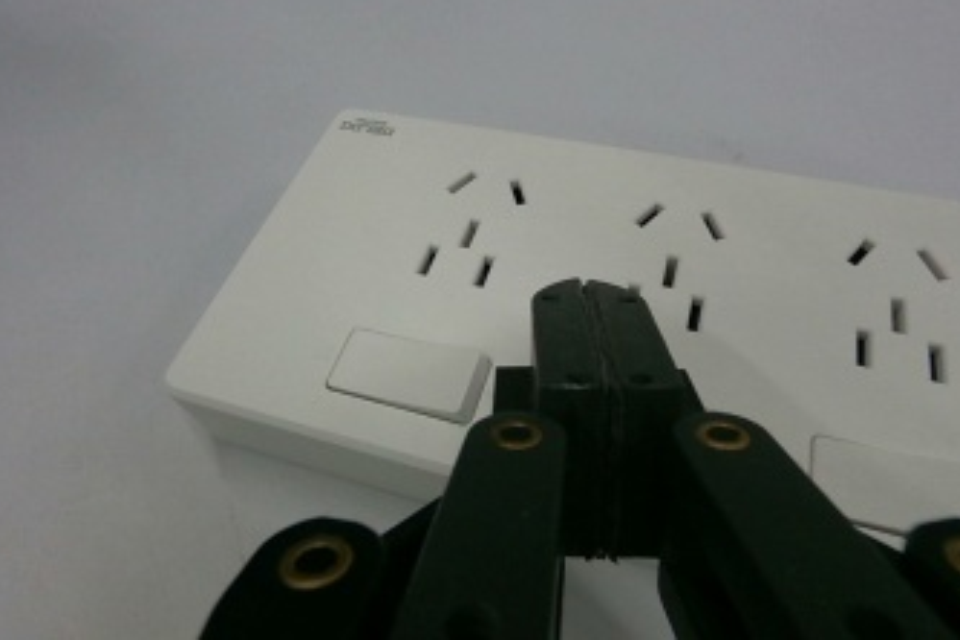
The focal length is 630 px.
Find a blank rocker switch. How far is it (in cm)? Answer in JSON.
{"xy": [422, 376], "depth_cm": 11.9}
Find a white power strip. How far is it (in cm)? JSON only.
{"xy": [909, 327], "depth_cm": 11.8}
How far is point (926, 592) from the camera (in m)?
0.054
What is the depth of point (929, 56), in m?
0.200
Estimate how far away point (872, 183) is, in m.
0.171
